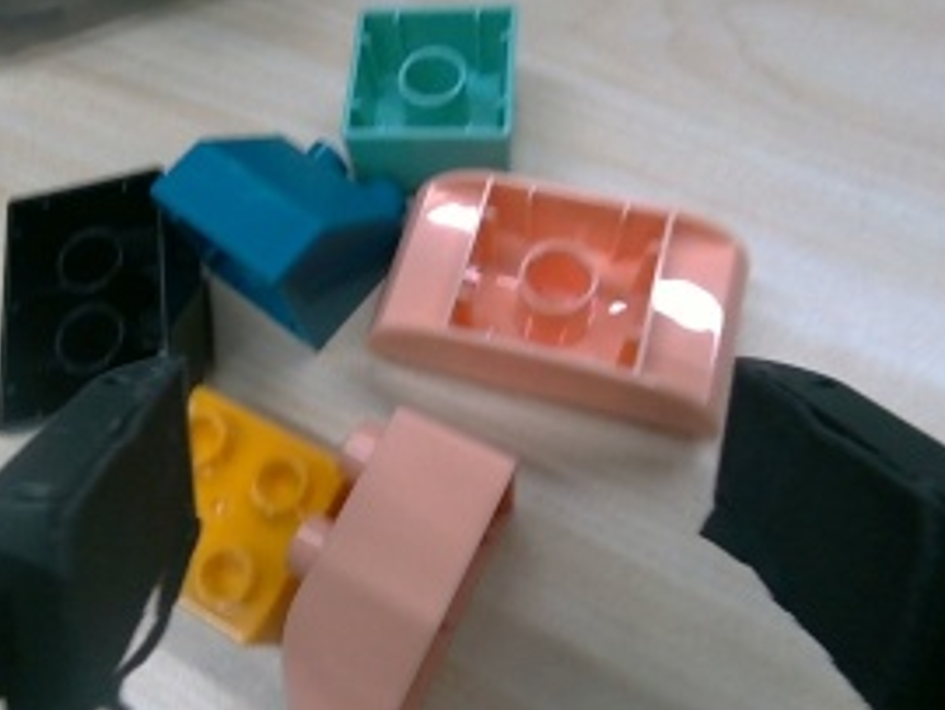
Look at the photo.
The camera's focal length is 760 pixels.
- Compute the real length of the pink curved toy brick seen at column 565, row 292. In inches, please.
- 2.3 in.
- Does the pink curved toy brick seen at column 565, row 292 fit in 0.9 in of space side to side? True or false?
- False.
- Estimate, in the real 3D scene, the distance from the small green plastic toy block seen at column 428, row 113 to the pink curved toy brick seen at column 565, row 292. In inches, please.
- 1.7 in.
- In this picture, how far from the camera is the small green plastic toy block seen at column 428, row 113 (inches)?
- 5.8 in.
